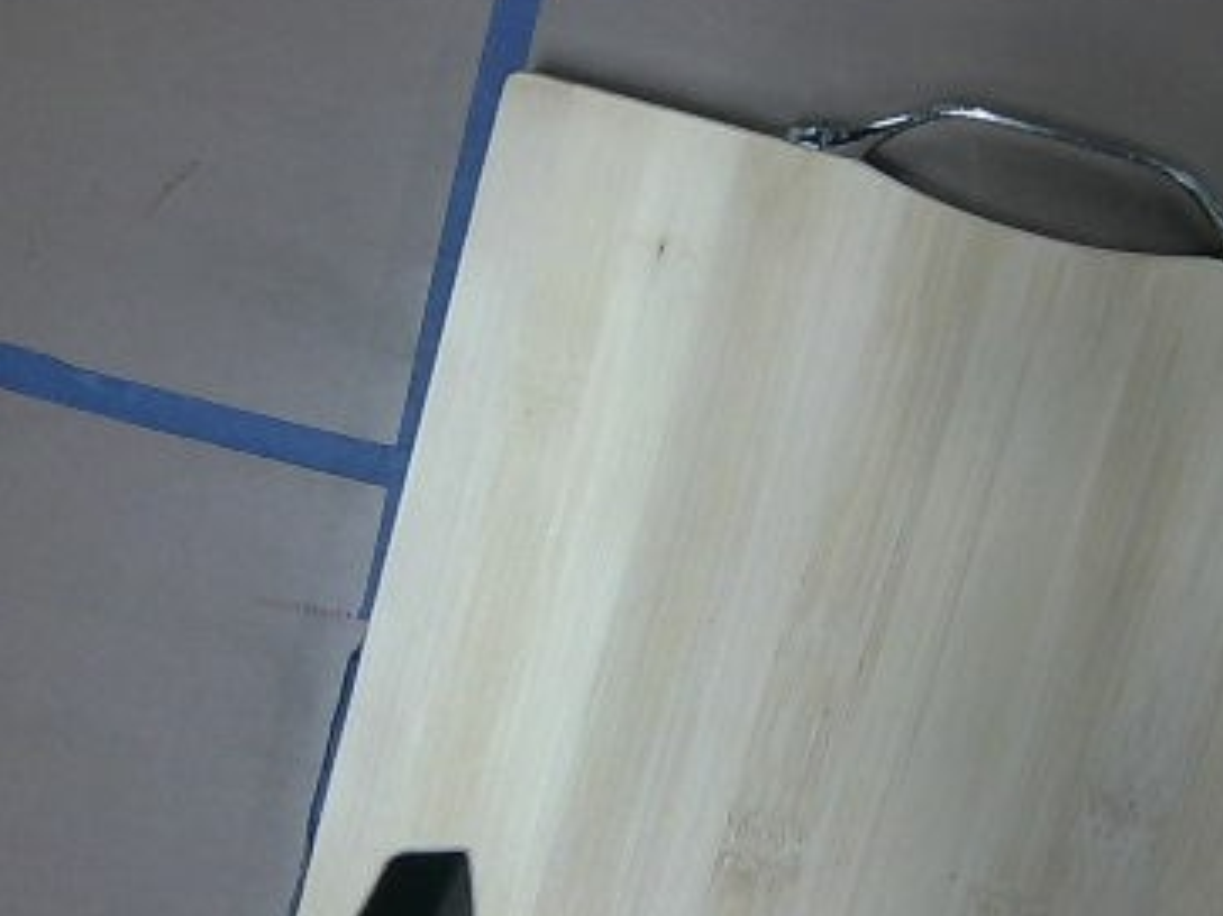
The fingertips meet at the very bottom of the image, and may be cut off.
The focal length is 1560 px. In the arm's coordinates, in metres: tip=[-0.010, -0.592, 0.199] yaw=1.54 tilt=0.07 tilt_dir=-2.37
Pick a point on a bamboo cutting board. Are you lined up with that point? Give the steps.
Bamboo cutting board: at (975, 631)
Going straight down, the gripper lands at: (917, 533)
Error right in the image ≈ 0.012 m
Error up in the image ≈ -0.022 m
Image right, in the arm's axes = (cos(yaw), sin(yaw)) = (cos(1.54), sin(1.54)) = (0.031, 1.000)
Image up, in the arm's axes = (-sin(yaw), cos(yaw)) = (-1.000, 0.031)
Move = error right · image right + error up · image up = 0.012 · (0.031, 1.000) + (-0.022) · (-1.000, 0.031) = (0.022, 0.011) m
Target = tip + move = (-0.010, -0.592) + (0.022, 0.011) = (0.012, -0.581) m
Length of the move = √(0.022² + 0.011²) = 0.025 m
Lined up (within 0.02 m)? 0.025 ≥ 0.02, so no
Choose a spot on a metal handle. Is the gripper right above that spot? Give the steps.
Metal handle: at (1103, 146)
Going straight down, the gripper lands at: (917, 533)
Error right in the image ≈ 0.042 m
Error up in the image ≈ 0.085 m
Image right, in the arm's axes = (cos(yaw), sin(yaw)) = (cos(1.54), sin(1.54)) = (0.031, 1.000)
Image up, in the arm's axes = (-sin(yaw), cos(yaw)) = (-1.000, 0.031)
Move = error right · image right + error up · image up = 0.042 · (0.031, 1.000) + 0.085 · (-1.000, 0.031) = (-0.084, 0.045) m
Target = tip + move = (-0.010, -0.592) + (-0.084, 0.045) = (-0.094, -0.547) m
Length of the move = √((-0.084)² + 0.045²) = 0.095 m
Lined up (within 0.02 m)? 0.095 ≥ 0.02, so no
